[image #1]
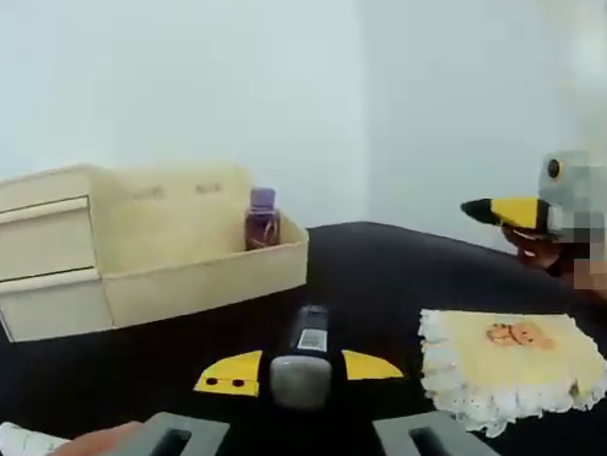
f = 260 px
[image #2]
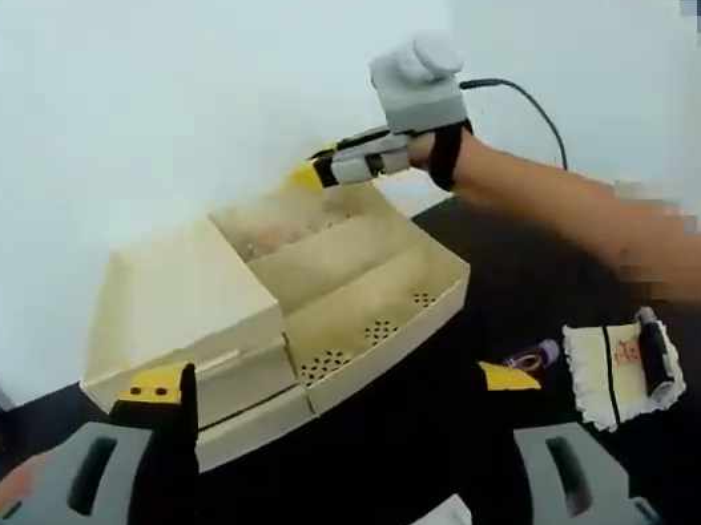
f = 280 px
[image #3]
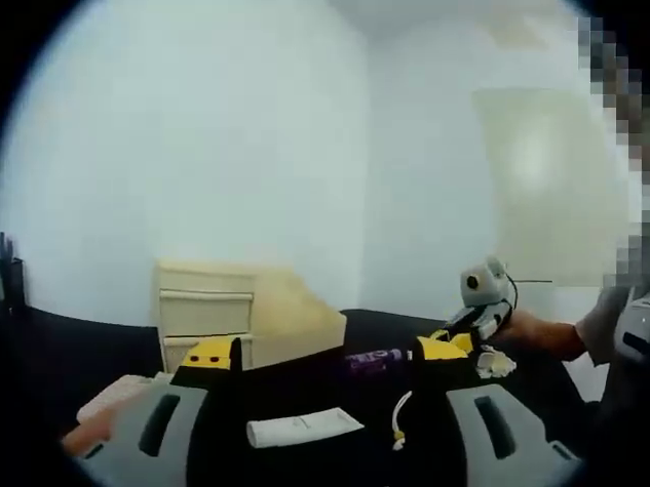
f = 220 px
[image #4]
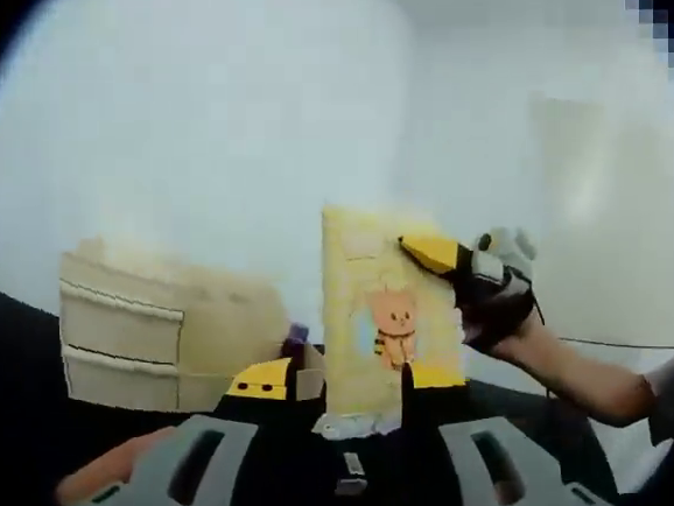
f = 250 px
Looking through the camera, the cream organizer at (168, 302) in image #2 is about 16 cm away.
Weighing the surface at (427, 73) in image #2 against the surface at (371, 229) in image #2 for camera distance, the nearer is the surface at (427, 73) in image #2.
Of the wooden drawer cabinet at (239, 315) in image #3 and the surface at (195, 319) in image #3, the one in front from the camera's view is the surface at (195, 319) in image #3.
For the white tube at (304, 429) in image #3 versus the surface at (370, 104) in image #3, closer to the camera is the white tube at (304, 429) in image #3.
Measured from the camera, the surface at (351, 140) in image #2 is 27 cm away.
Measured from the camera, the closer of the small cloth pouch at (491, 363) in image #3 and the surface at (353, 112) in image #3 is the small cloth pouch at (491, 363) in image #3.
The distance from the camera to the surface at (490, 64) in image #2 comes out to 44 cm.
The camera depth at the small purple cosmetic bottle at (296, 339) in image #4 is 33 cm.
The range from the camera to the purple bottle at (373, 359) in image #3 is 29 cm.
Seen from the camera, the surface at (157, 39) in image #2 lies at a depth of 18 cm.
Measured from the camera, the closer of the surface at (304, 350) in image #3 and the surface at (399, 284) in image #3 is the surface at (304, 350) in image #3.
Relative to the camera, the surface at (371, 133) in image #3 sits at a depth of 90 cm.
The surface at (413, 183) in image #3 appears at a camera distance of 76 cm.
